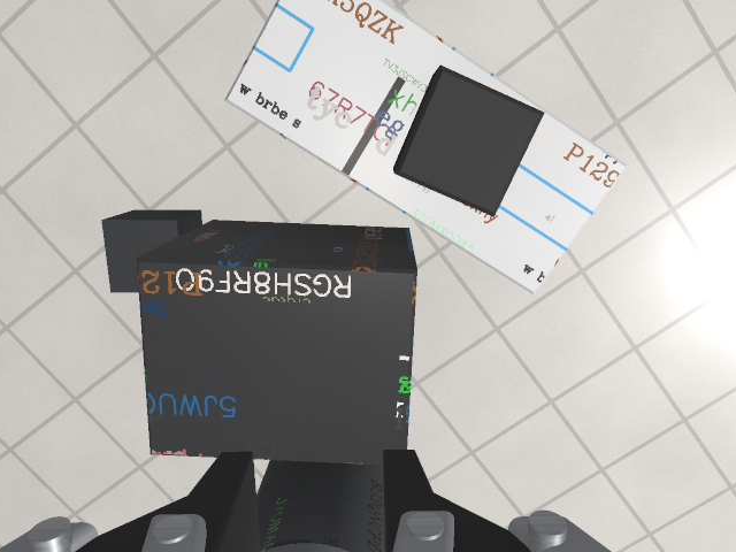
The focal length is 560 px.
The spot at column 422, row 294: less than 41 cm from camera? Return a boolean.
True
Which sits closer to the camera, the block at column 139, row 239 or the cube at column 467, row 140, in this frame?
The cube, it seems.
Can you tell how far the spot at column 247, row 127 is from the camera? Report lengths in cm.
Looks like 17.3 cm.
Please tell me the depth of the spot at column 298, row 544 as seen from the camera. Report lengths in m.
It's 0.134 m away.
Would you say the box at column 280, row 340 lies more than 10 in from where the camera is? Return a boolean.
False
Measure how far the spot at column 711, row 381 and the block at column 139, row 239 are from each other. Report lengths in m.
Somewhere around 0.189 m.
